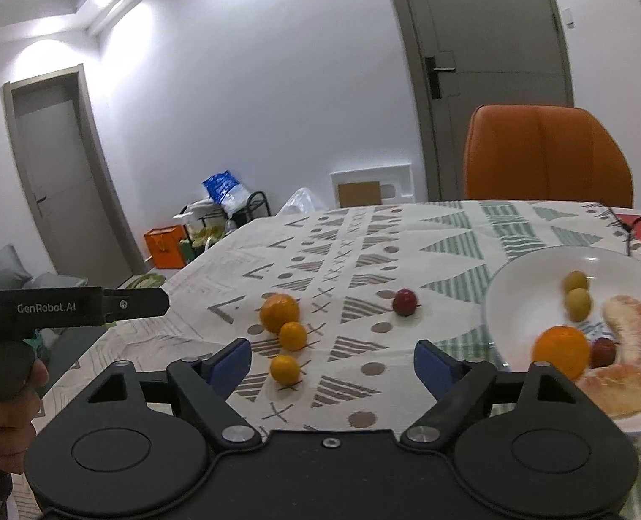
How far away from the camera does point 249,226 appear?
618mm

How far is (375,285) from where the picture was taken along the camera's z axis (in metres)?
0.327

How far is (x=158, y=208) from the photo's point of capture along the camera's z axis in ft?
7.969

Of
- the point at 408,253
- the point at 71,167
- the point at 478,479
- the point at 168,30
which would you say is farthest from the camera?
the point at 71,167

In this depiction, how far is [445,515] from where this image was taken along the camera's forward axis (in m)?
0.033

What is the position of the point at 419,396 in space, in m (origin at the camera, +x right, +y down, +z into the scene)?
(0.069, 0.095, 0.198)

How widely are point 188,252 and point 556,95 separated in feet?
8.666

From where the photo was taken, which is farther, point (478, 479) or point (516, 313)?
point (516, 313)

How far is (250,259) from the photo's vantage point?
18.49 inches

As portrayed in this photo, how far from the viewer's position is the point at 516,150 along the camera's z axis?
61.1cm

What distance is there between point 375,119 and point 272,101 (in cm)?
62.5

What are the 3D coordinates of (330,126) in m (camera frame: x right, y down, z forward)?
(0.052, -0.761, 1.687)

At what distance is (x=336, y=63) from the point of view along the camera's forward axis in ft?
4.877

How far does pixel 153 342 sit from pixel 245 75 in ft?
6.061

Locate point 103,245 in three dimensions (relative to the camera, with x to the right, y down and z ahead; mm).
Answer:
(-1915, -138, 2303)

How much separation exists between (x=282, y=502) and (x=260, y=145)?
6.650ft

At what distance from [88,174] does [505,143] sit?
2.928 meters

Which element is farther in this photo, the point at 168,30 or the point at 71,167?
the point at 71,167

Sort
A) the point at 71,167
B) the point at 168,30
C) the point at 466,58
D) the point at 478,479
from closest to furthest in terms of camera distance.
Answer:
the point at 478,479
the point at 466,58
the point at 168,30
the point at 71,167

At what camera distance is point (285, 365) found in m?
0.235

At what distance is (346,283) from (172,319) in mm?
218

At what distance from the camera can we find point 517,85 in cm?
120.3

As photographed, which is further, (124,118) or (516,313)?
(124,118)
